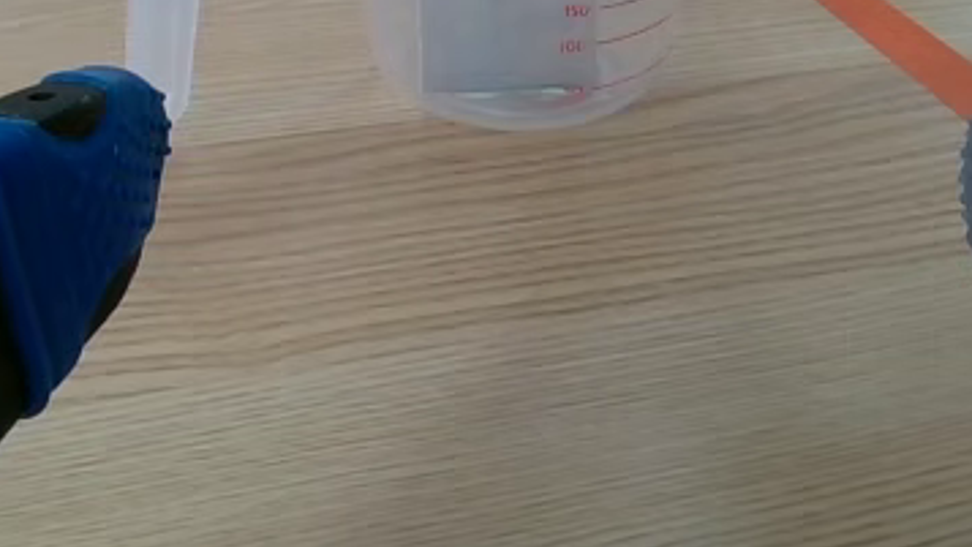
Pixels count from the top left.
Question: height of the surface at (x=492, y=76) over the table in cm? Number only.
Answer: 1.6

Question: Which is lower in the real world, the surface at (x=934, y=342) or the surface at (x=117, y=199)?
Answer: surface at (x=934, y=342)

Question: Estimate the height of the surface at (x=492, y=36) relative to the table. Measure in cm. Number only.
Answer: 2.7

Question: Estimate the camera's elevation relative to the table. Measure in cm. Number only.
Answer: 13.1

